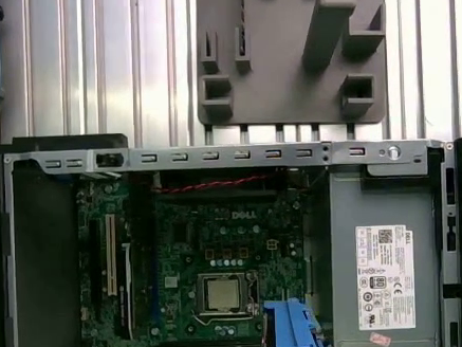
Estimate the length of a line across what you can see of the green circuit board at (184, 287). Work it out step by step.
Real size ≈ 24.2 cm
Opposite edges: (80, 290), (305, 284)
Apparent size = √((305 − 80)² + (290 − 284)²) = 225 px
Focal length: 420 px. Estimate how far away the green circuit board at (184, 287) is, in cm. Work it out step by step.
Distance = focal length × real size ÷ apparent size = 420 × 24.2 ÷ 225 = 45.2 cm
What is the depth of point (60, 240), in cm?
40.3
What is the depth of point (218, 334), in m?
0.451
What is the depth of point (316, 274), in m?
0.427
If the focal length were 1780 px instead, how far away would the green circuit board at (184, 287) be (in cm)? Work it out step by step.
Distance = focal length × real size ÷ apparent size = 1780 × 24.2 ÷ 225 = 191.4 cm
